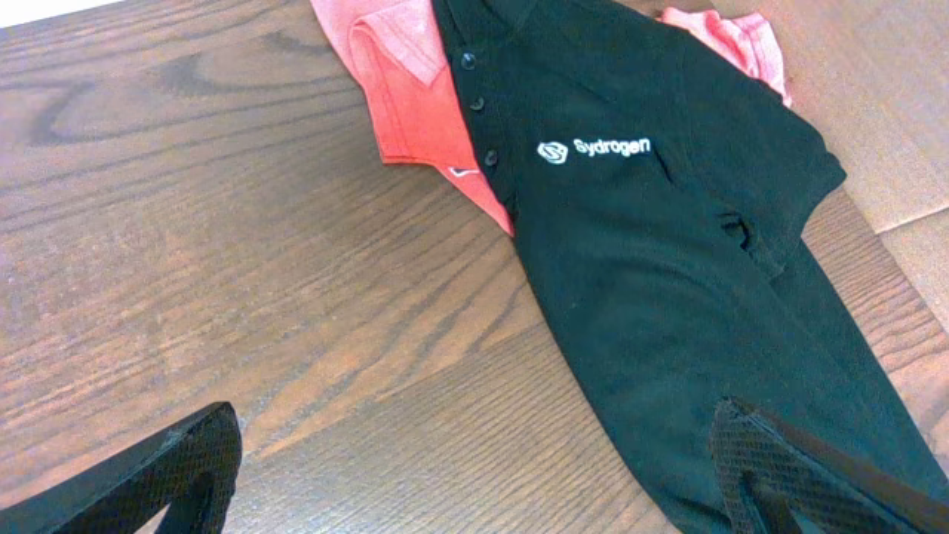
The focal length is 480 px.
The left/right gap between the gripper fingers and the black polo shirt at (660,175) measures 13.9 cm to the right.
The gripper's remaining advance to be level with the black polo shirt at (660,175) is 28.0 cm.
